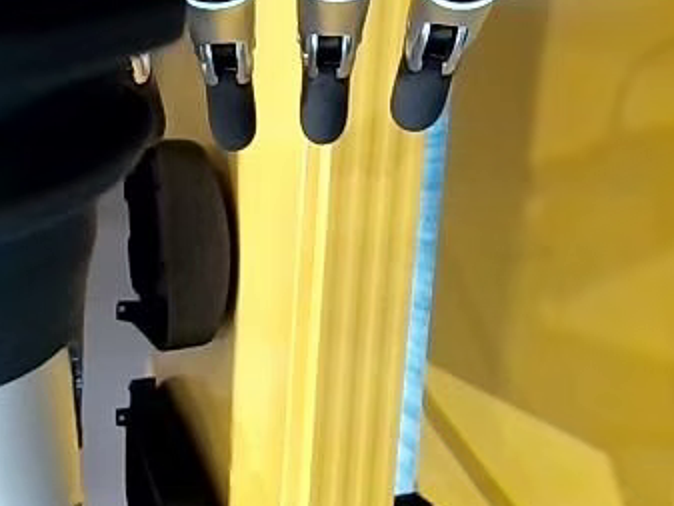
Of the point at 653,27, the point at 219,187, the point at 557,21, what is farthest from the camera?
the point at 557,21

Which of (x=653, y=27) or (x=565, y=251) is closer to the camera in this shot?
(x=653, y=27)

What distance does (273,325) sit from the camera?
28.7cm

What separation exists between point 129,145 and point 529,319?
1.942ft

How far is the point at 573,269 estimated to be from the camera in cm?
56.2

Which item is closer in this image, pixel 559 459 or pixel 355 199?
pixel 355 199

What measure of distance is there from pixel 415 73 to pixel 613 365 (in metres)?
0.46

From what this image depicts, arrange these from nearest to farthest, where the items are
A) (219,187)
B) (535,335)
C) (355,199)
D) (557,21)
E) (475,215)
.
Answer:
(355,199), (219,187), (557,21), (535,335), (475,215)

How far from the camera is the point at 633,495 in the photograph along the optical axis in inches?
20.70

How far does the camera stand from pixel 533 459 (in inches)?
24.60

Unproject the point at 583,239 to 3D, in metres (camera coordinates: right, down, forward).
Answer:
(0.207, -0.012, 0.550)

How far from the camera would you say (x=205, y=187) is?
0.33m

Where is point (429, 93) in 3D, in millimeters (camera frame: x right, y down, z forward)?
(21, -38, 150)

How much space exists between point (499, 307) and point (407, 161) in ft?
1.43

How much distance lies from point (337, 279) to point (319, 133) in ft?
0.29

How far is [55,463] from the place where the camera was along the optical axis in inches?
3.10

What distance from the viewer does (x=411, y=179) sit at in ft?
0.82

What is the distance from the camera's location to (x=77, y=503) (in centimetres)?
8.7

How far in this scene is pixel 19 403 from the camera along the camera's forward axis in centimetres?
7.0

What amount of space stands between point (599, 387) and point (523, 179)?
0.20 metres

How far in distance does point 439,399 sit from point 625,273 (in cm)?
30.5

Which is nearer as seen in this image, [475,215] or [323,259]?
[323,259]

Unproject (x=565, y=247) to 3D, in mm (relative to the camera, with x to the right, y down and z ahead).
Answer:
(198, -6, 568)
